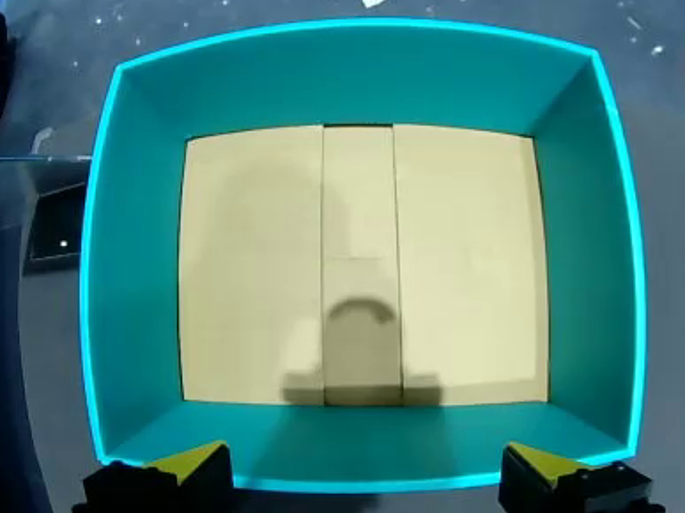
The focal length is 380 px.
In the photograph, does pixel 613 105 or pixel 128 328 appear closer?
pixel 613 105

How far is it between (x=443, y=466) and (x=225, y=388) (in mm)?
218

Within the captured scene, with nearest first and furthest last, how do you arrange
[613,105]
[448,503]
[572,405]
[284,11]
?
[613,105]
[572,405]
[448,503]
[284,11]

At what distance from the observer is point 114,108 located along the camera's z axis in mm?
232

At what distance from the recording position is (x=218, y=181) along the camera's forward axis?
1.162 ft

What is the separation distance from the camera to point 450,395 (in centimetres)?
31.0

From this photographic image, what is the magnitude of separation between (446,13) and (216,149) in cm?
30.5

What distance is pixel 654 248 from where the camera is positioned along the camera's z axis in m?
0.316

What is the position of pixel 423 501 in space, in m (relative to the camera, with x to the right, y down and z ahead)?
(0.075, 0.235, 0.300)

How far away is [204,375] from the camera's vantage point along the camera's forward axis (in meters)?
0.330

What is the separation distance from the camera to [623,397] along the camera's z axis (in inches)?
7.28

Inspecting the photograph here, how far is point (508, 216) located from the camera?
0.329 meters

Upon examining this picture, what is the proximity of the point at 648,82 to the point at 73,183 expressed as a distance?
0.752m

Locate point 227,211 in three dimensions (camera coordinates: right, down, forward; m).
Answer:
(-0.111, -0.045, 0.349)

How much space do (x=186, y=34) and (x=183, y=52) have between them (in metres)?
0.224

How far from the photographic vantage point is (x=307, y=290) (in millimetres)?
333

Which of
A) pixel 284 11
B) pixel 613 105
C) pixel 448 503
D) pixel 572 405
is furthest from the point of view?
pixel 284 11

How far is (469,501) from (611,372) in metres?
0.198

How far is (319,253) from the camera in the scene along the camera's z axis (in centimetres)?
33.7

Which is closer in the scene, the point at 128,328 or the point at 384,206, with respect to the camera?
the point at 128,328

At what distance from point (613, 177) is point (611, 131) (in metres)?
0.034

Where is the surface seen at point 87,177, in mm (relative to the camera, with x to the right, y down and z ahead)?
(-309, -107, 372)

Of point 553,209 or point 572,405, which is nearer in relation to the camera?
point 572,405
